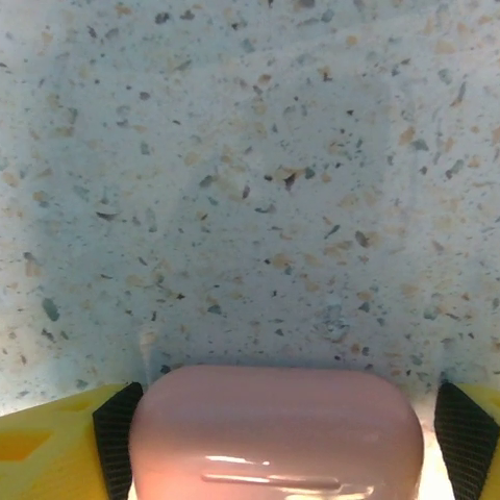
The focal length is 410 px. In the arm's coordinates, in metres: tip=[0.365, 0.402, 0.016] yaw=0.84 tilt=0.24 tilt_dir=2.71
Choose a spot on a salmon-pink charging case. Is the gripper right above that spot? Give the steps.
Salmon-pink charging case: pixel (221, 432)
Going straight down, the gripper lands at: (289, 405)
Offset right in the picture ≈ -0.012 m
Offset up in the picture ≈ 0.006 m (as if seen from straight overhead; perspective puts the point's pixel below the landing spot)
Picture right, in the arm's axes = (cos(yaw), sin(yaw)) = (cos(0.84), sin(0.84)) = (0.667, 0.745)
Picture up, in the arm's axes = (-sin(yaw), cos(yaw)) = (-0.745, 0.667)
Move = offset right × picture right + offset up × picture up = -0.012 × (0.667, 0.745) + 0.006 × (-0.745, 0.667) = (-0.012, -0.005) m
Target = tip + move = (0.365, 0.402) + (-0.012, -0.005) = (0.353, 0.397) m
Distance to move = √((-0.012)² + (-0.005)²) = 0.013 m
Lined up (within 0.02 m)? 0.013 < 0.02, so yes
